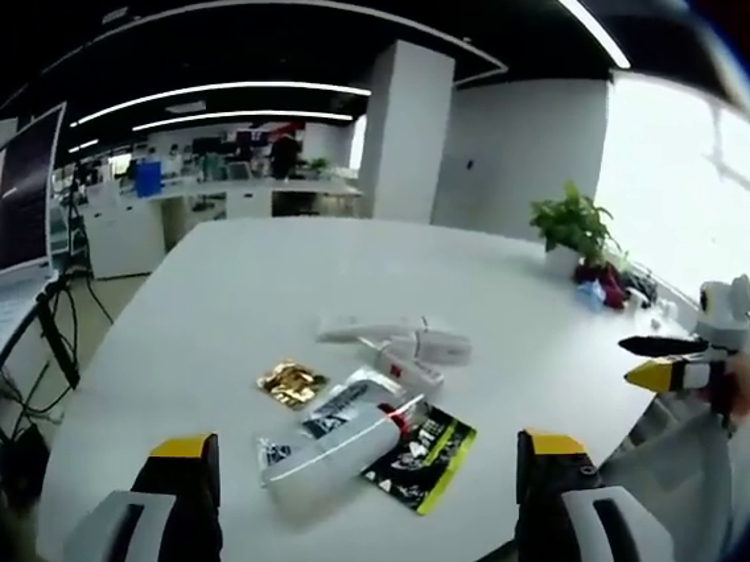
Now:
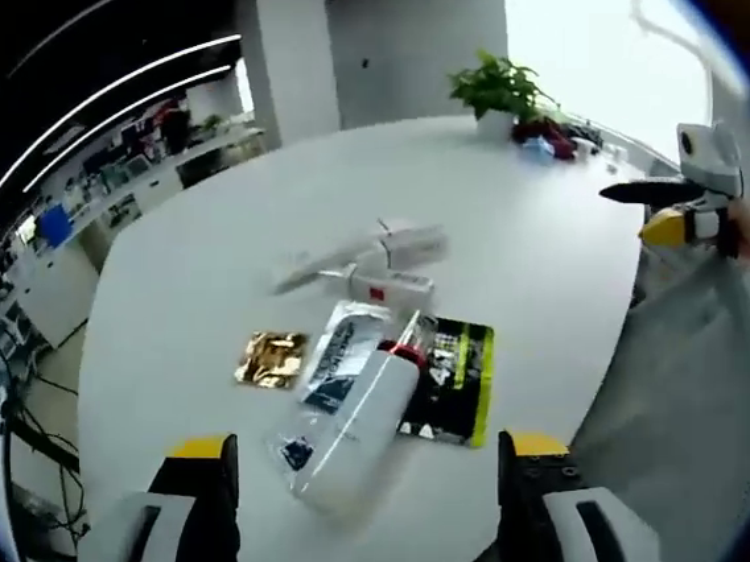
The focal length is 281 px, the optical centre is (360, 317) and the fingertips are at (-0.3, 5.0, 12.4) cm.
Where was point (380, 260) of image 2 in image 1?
[410, 347]
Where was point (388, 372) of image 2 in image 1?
[379, 429]
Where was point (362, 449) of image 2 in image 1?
[332, 470]
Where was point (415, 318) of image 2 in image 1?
[416, 400]
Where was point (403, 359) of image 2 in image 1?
[392, 421]
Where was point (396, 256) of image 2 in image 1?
[424, 349]
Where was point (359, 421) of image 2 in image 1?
[340, 453]
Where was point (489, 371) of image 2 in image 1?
[458, 462]
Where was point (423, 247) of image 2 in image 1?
[448, 350]
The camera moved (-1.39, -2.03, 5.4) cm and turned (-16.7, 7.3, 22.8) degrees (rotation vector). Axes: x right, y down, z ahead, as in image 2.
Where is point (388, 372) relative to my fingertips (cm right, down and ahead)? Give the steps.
Match in image 1: (379, 429)
Lens distortion: too large to triangulate
Depth by eye ≈ 19.3 cm
Right of the camera = (x - centre x) · depth / focal length = (388 - 360) · 19.3 / 281 = 1.9 cm
Down from the camera = (y - centre y) · depth / focal length = (372 - 317) · 19.3 / 281 = 3.8 cm
From the fingertips = (right, down, depth) - fingertips = (1.9, 3.8, 19.3) - (-0.3, 5.0, 12.4) = (2.2, -1.2, 6.9) cm
Between the fingers? no
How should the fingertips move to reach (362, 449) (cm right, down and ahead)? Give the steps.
Match in image 1: (332, 470)
Lens distortion: too large to triangulate
Depth by eye ≈ 16.7 cm
Right of the camera ≈ 0.1 cm
Down from the camera ≈ 8.5 cm
From the fingertips = (right, down, depth) - fingertips = (0.1, 8.5, 16.7) - (-0.3, 5.0, 12.4) = (0.4, 3.5, 4.3) cm
Between the fingers? no
